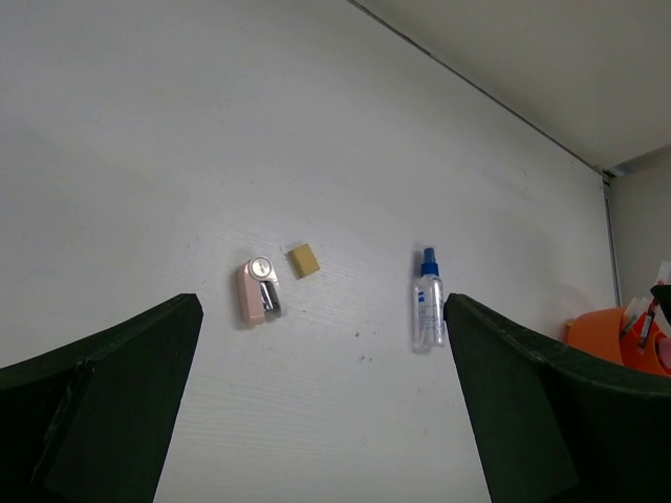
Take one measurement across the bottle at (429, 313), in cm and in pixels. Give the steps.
Physical size ≈ 13.2 cm
Edges: (429, 247), (429, 350)
Apparent size = 350 - 247 = 103 px
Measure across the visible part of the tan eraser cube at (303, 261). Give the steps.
Physical size ≈ 3.1 cm
Edges: (297, 248), (310, 273)
Apparent size = √((310 - 297)² + (273 - 248)²) = 28 px
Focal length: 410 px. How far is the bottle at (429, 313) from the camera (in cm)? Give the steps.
Distance = focal length · physical size / apparent size = 410 · 13.2 / 103 = 52.5 cm
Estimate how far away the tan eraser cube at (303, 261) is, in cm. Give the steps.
Distance = focal length · physical size / apparent size = 410 · 3.1 / 28 = 45.4 cm
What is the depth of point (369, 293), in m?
0.493
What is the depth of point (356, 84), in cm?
57.6
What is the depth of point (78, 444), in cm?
8.1
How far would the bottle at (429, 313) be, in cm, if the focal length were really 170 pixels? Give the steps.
Distance = focal length · physical size / apparent size = 170 · 13.2 / 103 = 21.8 cm
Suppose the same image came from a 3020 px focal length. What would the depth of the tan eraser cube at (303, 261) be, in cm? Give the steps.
Distance = focal length · physical size / apparent size = 3020 · 3.1 / 28 = 334.4 cm
